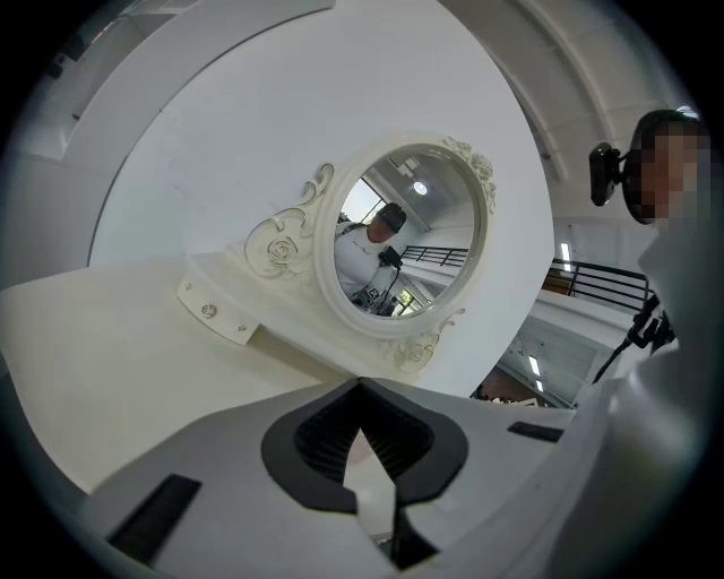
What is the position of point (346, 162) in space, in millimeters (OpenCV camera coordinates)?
(-35, -305, 353)

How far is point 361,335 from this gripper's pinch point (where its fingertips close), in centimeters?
37.7

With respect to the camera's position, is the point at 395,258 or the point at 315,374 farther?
the point at 395,258

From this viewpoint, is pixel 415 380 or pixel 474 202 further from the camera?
pixel 415 380

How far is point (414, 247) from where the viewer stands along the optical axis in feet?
1.63

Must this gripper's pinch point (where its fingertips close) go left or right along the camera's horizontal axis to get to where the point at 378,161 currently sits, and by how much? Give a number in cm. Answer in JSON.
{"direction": "right", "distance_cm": 3.5}

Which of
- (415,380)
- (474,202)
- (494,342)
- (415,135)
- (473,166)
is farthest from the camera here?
(494,342)

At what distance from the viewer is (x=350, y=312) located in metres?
0.45

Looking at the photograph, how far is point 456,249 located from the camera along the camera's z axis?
0.54 metres

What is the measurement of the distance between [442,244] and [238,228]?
0.59 m

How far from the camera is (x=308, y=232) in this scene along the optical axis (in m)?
0.38

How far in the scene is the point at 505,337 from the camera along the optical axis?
747 millimetres

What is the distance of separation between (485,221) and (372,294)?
47.9cm

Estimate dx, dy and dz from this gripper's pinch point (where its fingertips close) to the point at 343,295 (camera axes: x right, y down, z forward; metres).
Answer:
(-0.055, -0.037, 0.328)

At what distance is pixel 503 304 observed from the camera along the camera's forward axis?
26.52 inches

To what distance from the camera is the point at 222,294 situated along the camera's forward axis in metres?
0.25

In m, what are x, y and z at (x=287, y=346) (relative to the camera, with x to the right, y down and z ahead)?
(-0.192, 0.150, 0.412)

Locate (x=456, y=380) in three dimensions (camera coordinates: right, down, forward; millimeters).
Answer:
(449, 434, 693)

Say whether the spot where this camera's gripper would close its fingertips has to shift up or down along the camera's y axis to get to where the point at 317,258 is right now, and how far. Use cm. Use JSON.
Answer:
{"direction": "up", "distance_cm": 12.6}

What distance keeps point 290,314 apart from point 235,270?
16.6cm

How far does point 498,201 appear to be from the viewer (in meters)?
0.51

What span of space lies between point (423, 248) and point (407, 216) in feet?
0.36

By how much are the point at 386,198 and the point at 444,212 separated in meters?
0.21

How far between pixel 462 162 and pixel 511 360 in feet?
16.57

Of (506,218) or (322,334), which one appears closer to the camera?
(322,334)

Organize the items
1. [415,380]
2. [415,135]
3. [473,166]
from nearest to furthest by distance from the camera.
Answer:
[415,135], [473,166], [415,380]

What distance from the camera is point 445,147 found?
397 millimetres
